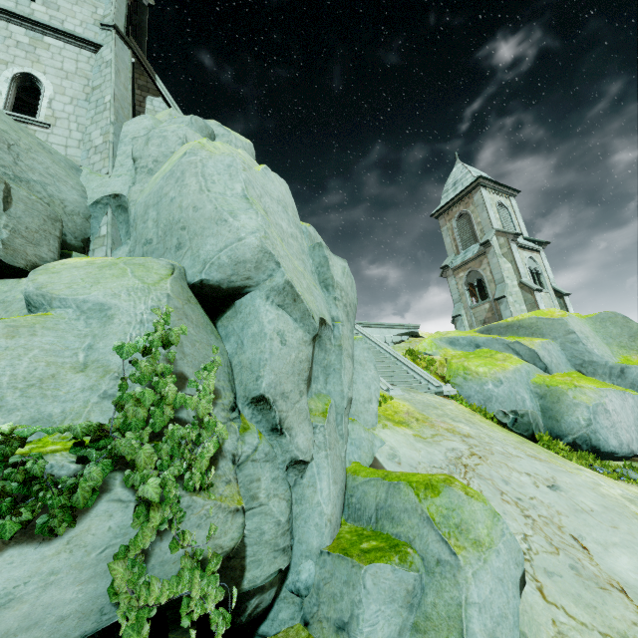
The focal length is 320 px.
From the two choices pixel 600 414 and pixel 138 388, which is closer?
pixel 138 388

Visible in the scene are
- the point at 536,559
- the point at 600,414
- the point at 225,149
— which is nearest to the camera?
the point at 536,559

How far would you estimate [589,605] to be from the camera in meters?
4.38

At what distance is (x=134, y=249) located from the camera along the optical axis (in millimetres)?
5730

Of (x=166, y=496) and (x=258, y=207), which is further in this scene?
(x=258, y=207)

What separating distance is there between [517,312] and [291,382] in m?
24.6

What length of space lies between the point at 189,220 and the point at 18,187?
14.2 feet

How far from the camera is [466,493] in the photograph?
5133 millimetres

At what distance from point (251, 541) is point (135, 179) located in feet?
30.8

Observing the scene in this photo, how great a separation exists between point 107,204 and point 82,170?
2009 mm

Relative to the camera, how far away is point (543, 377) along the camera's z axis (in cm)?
1408

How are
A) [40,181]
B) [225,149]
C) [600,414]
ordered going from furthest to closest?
[600,414] > [40,181] > [225,149]

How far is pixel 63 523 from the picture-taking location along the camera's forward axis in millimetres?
2158

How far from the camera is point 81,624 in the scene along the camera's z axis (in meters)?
2.26

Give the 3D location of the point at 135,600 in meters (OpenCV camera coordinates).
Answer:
(-1.38, 2.12, 2.40)

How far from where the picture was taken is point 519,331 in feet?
59.0

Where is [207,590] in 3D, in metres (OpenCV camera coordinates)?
(-1.02, 2.49, 2.92)

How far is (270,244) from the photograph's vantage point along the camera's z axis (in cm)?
503

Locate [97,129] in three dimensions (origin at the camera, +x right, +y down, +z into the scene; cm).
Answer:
(-727, -622, 1045)

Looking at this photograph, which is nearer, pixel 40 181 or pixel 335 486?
pixel 335 486

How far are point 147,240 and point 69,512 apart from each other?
445 cm

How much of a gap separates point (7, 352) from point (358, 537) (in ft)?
16.9

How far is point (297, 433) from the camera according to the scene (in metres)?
4.89
